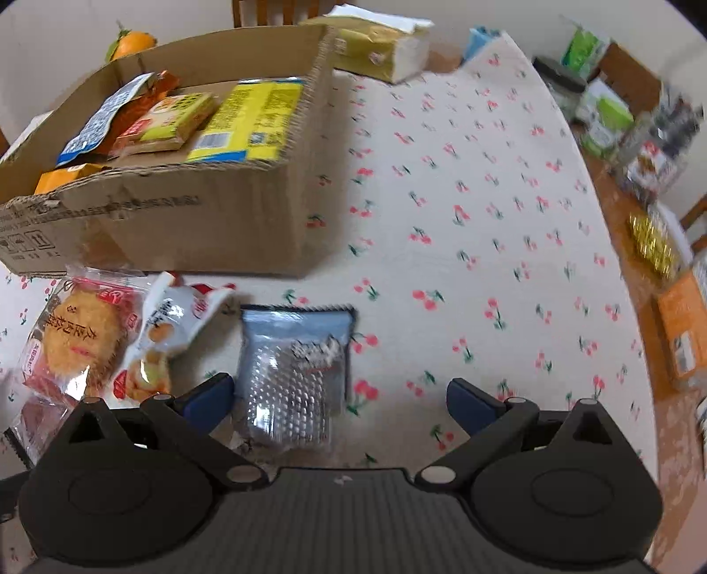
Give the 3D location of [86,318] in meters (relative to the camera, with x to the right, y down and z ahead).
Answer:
(-0.138, 0.009, 0.139)

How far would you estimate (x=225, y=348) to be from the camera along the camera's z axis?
161 millimetres

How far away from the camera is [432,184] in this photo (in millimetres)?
224

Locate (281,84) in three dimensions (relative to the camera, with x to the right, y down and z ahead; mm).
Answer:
(-54, -197, 247)

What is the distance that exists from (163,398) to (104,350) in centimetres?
7.8

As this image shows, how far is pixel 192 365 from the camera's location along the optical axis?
0.155 meters

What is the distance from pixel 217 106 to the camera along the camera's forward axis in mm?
239

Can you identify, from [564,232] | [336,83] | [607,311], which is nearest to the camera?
[607,311]

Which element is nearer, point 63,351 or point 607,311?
point 63,351

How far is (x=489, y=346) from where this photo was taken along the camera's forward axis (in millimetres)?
168

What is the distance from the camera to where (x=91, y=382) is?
127 millimetres

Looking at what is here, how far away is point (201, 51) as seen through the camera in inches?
9.64

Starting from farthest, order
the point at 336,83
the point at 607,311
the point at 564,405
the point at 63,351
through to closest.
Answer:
the point at 336,83 → the point at 607,311 → the point at 564,405 → the point at 63,351

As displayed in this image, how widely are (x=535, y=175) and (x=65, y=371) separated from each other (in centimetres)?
37.2

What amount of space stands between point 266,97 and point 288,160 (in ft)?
0.538

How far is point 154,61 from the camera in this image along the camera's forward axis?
242 millimetres

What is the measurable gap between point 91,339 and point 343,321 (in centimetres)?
13.5

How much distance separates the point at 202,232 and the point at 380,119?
206 millimetres

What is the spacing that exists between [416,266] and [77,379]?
198 mm

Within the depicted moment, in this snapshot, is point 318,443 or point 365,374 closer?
point 318,443

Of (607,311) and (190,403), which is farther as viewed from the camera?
(607,311)

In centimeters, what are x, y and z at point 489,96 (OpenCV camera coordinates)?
(17.1, -23.9, 29.9)

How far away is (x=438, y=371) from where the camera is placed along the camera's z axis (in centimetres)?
16.0
